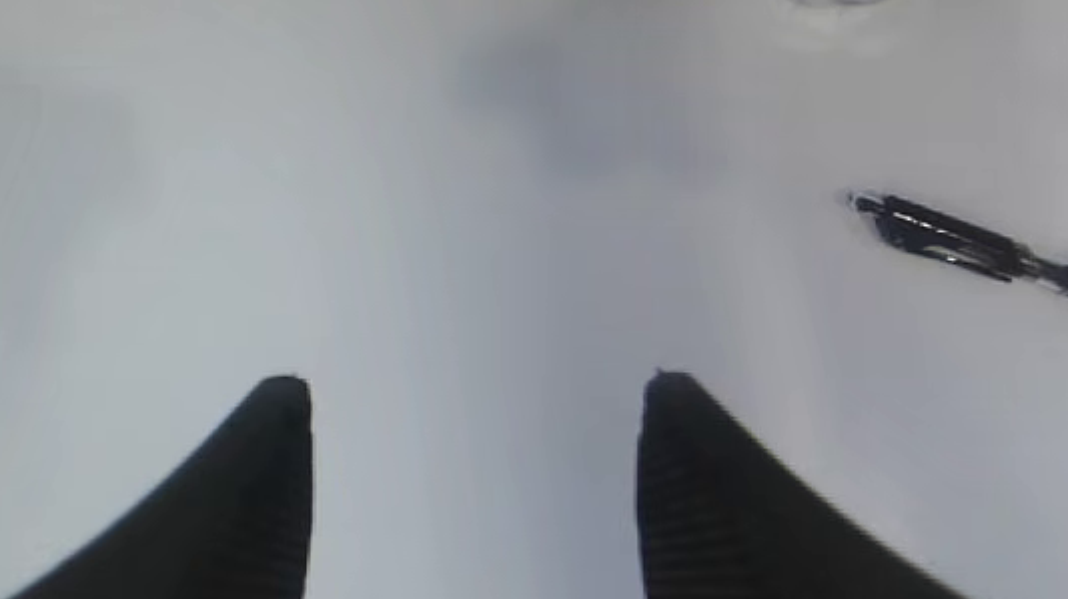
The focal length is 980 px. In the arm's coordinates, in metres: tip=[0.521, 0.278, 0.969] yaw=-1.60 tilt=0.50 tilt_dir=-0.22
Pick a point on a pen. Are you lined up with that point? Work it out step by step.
Pen: at (910, 227)
Going straight down, the gripper lands at: (401, 358)
Error right in the picture: about 0.168 m
Error up in the picture: about 0.045 m
Picture right, in the arm's axes = (cos(yaw), sin(yaw)) = (cos(-1.60), sin(-1.60)) = (-0.029, -1.000)
Picture up, in the arm's axes = (-sin(yaw), cos(yaw)) = (1.000, -0.029)
Move = error right * picture right + error up * picture up = 0.168 * (-0.029, -1.000) + 0.045 * (1.000, -0.029) = (0.040, -0.169) m
Target = tip + move = (0.521, 0.278) + (0.040, -0.169) = (0.561, 0.109) m
Length of the move = sqrt(0.040^2 + (-0.169)^2) = 0.174 m
Lined up (within 0.02 m)? 0.174 >= 0.02, so no
